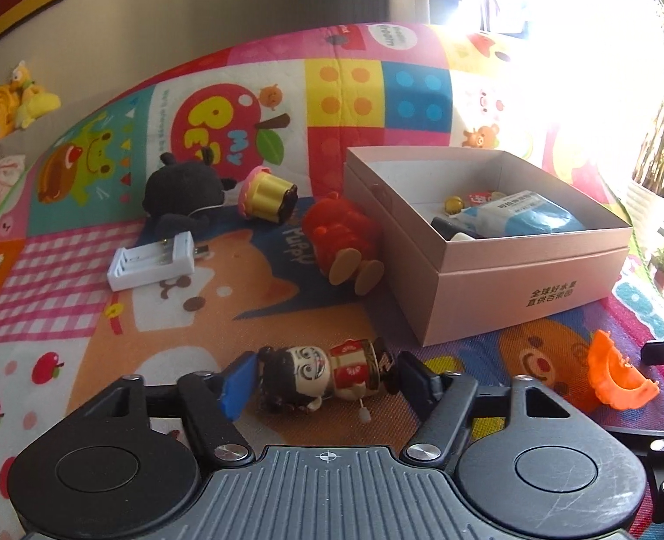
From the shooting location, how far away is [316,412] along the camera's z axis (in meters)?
0.15

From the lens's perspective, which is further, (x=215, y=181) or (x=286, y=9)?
(x=286, y=9)

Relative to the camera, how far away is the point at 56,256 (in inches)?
11.02

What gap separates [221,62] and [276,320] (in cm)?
35.1

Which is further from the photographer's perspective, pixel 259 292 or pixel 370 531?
pixel 259 292

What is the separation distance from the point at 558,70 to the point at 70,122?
130.2 centimetres

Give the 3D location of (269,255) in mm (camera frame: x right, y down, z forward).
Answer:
(-52, -12, 268)

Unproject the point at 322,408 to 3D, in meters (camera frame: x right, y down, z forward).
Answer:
(-0.005, 0.068, 0.152)

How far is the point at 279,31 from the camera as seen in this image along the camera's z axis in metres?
0.94

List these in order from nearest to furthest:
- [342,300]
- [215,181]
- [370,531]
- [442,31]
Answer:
[370,531], [342,300], [215,181], [442,31]

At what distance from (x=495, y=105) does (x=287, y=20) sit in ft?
3.04

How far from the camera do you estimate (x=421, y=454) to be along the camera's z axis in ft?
0.19

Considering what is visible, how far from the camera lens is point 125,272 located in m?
0.23

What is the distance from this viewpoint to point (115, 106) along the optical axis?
1.077ft

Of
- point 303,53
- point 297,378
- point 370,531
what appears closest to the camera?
point 370,531

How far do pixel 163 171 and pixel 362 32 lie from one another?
1.079ft

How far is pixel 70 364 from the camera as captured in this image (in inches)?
6.41

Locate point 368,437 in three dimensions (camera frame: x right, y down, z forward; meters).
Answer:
(0.017, 0.078, 0.138)

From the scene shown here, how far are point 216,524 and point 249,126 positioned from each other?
1.269 ft

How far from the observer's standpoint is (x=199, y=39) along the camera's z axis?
88.0 cm

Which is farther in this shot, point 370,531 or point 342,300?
point 342,300

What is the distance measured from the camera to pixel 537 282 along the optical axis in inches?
6.71

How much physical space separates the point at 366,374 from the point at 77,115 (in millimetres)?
1157
